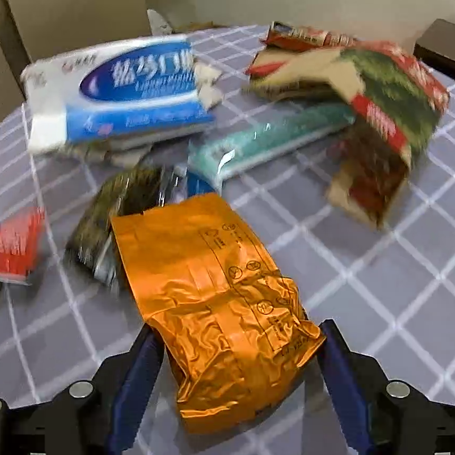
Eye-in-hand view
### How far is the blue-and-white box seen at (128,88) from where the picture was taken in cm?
Approximately 18.9 cm.

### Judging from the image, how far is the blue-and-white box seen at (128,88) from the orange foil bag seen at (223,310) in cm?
16.5 cm or so.

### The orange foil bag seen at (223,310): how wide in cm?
I'd put it at 5.2 cm.

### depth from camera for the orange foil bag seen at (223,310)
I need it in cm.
Its depth is about 10.7 cm.

